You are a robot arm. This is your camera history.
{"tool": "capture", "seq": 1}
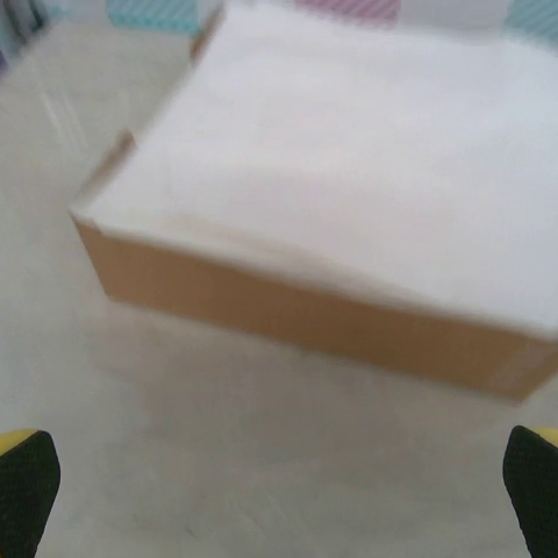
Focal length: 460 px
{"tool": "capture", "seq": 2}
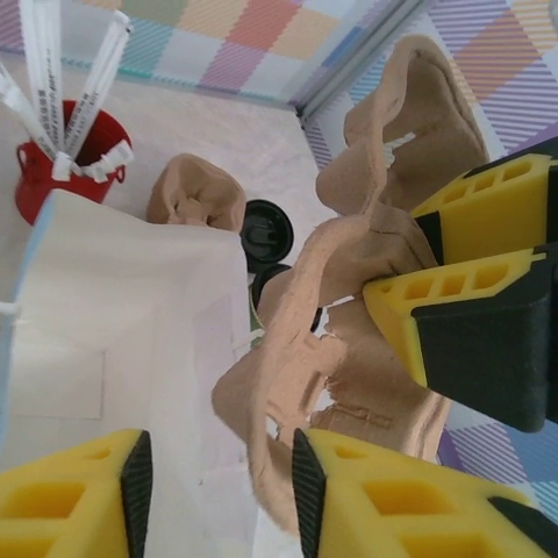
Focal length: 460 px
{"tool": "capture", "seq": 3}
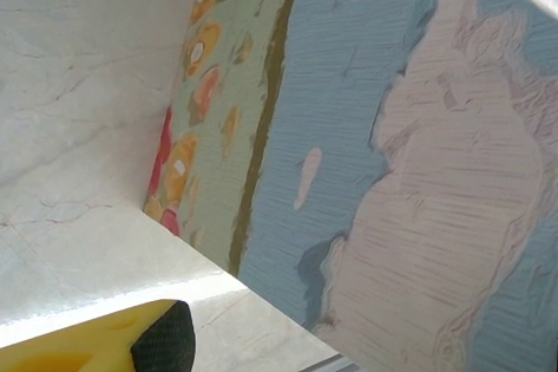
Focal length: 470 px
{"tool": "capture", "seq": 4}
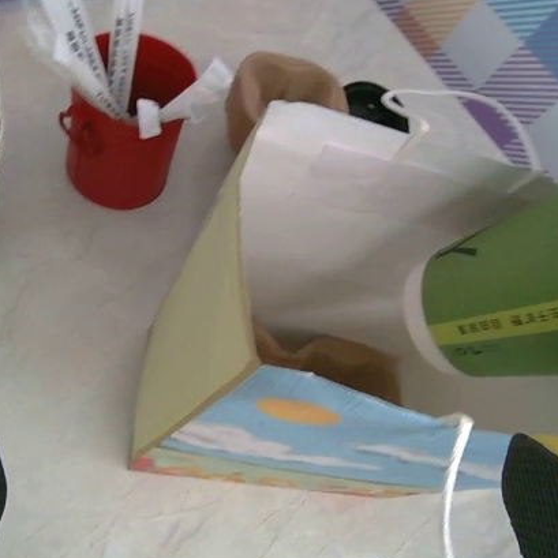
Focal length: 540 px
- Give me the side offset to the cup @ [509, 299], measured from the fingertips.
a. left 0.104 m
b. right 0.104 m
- b.
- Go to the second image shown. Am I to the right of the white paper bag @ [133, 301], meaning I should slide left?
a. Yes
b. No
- a.
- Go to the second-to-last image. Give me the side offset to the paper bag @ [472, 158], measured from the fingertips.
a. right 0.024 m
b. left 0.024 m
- a.
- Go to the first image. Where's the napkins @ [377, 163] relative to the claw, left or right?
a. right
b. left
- a.
